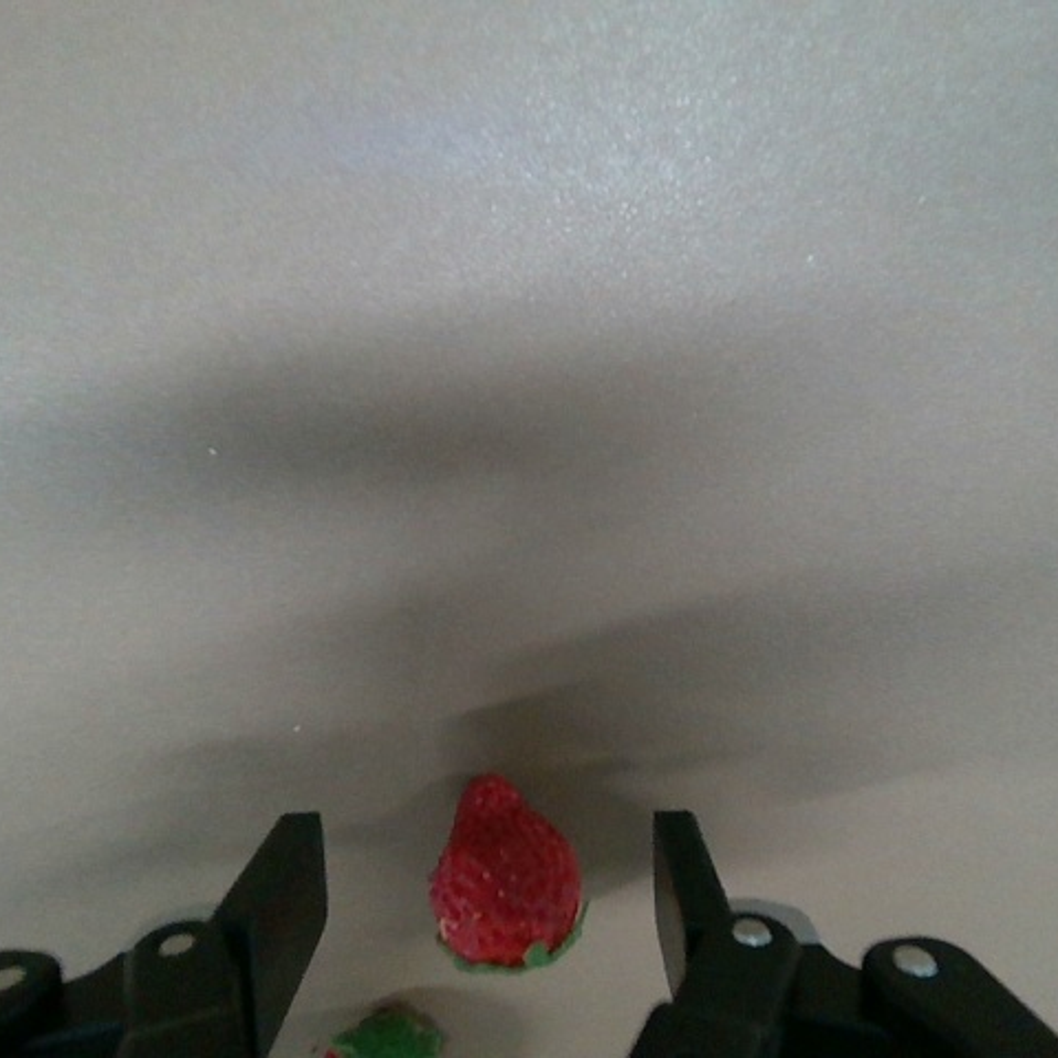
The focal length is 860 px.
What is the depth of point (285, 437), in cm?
16.1
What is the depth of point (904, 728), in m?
0.178
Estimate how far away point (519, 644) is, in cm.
17.3
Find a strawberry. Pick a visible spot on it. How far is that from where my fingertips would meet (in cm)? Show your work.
Where the fingertips would meet: at (489, 843), depth ≈ 16.4 cm
Strawberry: at (508, 869), depth ≈ 16.4 cm
Forward = object depth − fingertip depth = 16.4 − 16.4 = 0.0 cm
Right of the fingertips ≈ 0.4 cm
Down from the fingertips ≈ 0.5 cm
Straight-line distance = √(forward² + right² + down²) = √(0.0² + 0.4² + 0.5²) = 0.6 cm
